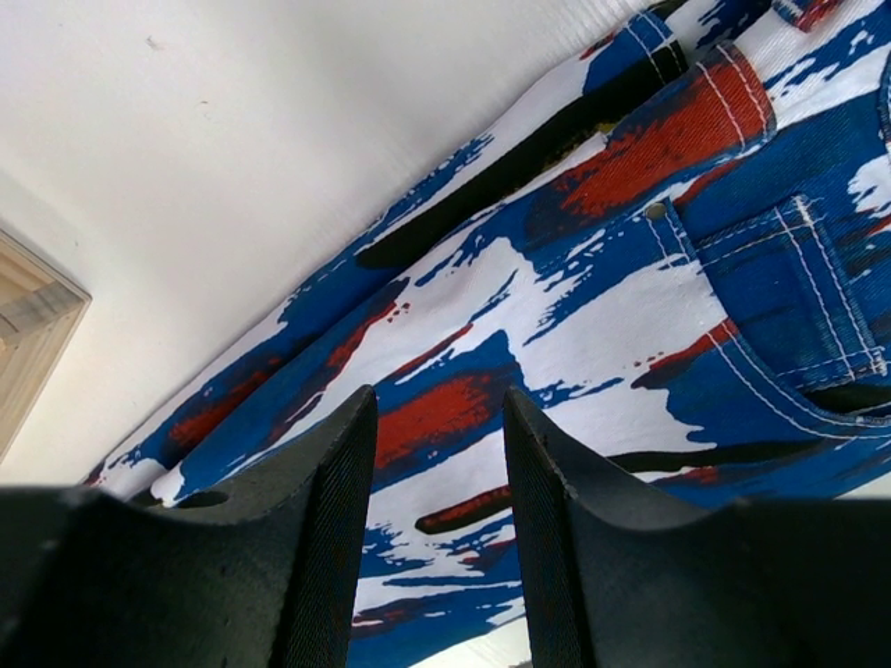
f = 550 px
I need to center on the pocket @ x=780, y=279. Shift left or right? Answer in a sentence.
The answer is right.

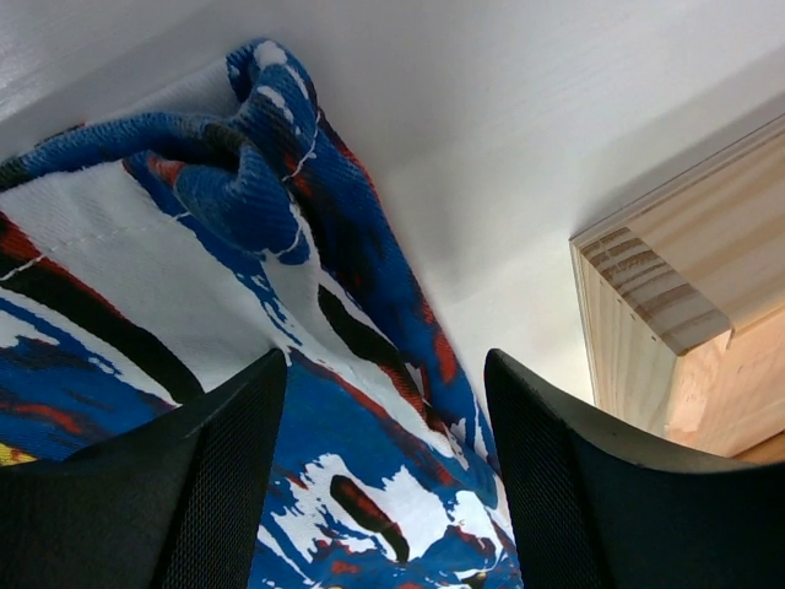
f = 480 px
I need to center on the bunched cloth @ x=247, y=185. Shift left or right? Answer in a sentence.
The answer is left.

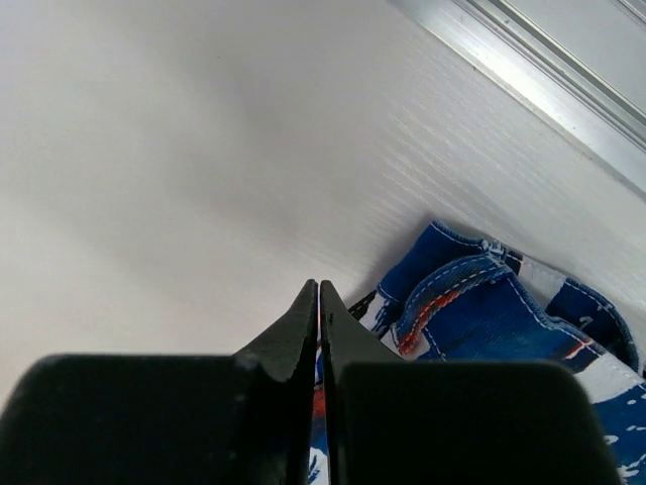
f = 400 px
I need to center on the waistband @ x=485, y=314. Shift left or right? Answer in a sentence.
The answer is right.

